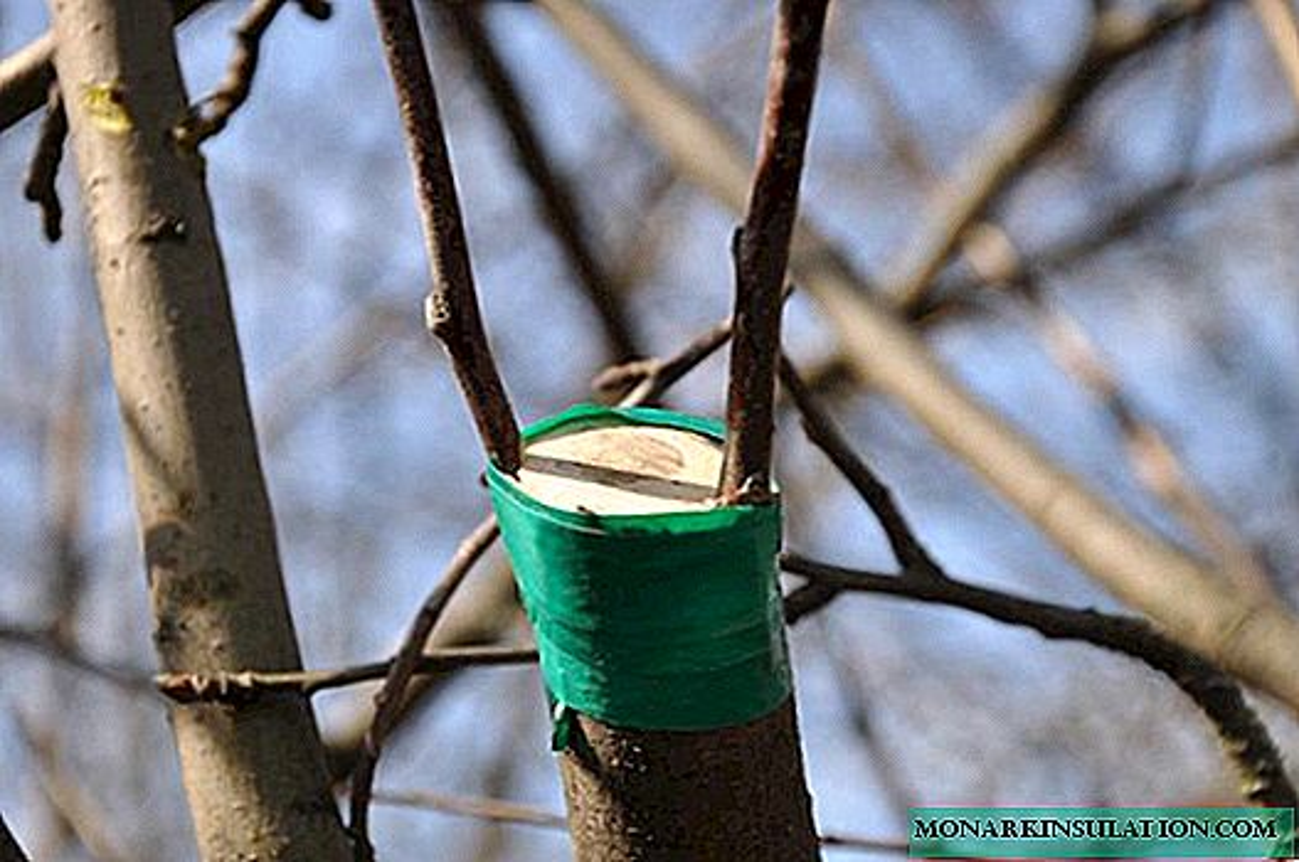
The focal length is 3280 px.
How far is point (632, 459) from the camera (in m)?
0.519
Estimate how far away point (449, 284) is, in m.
0.483
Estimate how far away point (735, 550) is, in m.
0.489
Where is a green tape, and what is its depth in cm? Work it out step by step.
Position in the image: (649, 599)
Edges: (489, 466), (767, 712)
Apparent size = sqrt((767 - 489)^2 + (712 - 466)^2) = 371 px
Real size ≈ 5.6 cm
Distance from the camera = focal length * real size / apparent size = 3280 * 5.6 / 371 = 49.5 cm
